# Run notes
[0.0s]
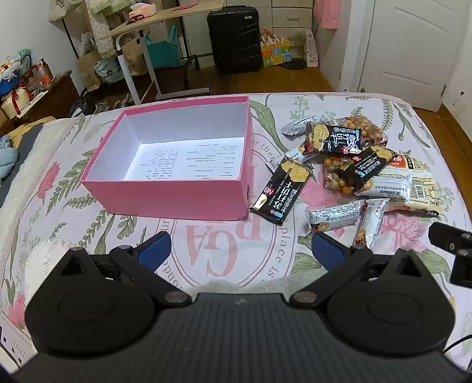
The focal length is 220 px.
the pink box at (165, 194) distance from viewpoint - 0.311 metres.
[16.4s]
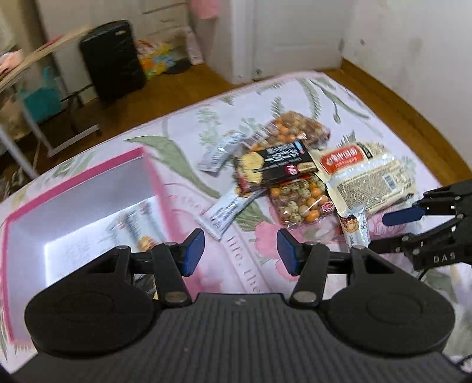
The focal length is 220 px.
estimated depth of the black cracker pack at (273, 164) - 0.309 metres.
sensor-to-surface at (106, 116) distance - 1.173 metres.
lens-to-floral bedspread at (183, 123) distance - 0.439 metres.
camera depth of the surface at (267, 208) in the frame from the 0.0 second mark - 0.352 metres.
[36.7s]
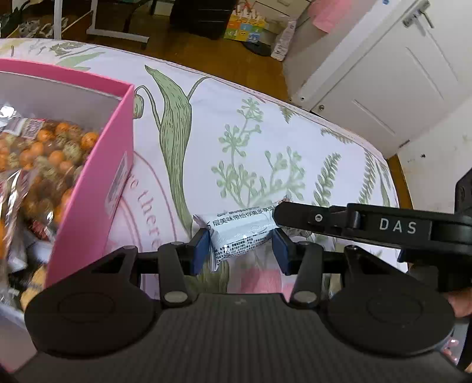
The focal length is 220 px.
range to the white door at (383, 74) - 0.897 metres.
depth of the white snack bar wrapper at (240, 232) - 0.146 metres.
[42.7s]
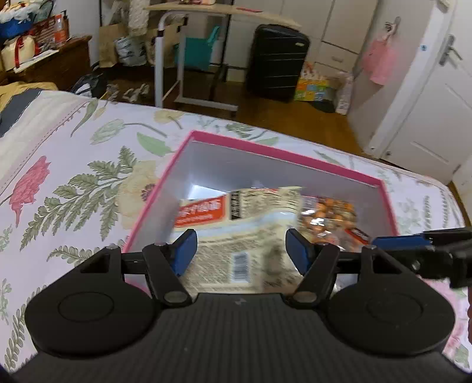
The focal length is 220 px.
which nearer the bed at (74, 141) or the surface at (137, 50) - The bed at (74, 141).
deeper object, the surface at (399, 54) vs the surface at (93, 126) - The surface at (399, 54).
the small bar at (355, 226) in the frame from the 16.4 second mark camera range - 0.255 metres.
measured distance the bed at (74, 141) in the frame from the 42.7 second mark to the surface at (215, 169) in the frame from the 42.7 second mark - 0.334 metres.
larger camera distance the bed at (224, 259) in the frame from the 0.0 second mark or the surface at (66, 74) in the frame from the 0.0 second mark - The surface at (66, 74) in the frame from the 0.0 second mark.
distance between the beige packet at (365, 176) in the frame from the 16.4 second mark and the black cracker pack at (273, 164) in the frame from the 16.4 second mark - 0.151 metres.
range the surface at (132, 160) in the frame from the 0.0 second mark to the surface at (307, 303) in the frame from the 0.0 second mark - 0.506 metres.
